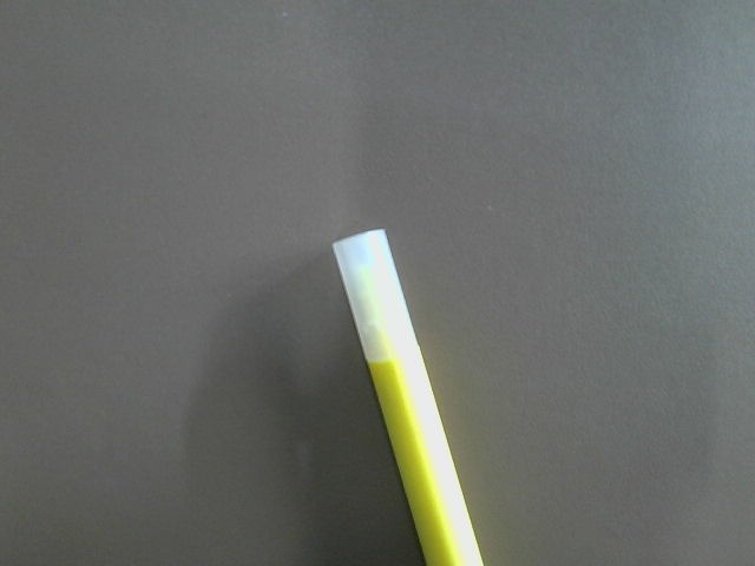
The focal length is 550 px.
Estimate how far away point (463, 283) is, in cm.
16.3
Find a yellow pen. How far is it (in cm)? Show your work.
Location: (362, 254)
Edges: (382, 410), (433, 395)
Size in pixels = sqrt((433 - 382)**2 + (410 - 395)**2) = 53 px
Real size ~ 1.5 cm
Distance = focal length * real size / size in pixels = 550 * 1.5 / 53 = 15.6 cm
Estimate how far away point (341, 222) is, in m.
0.162
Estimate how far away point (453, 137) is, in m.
0.162
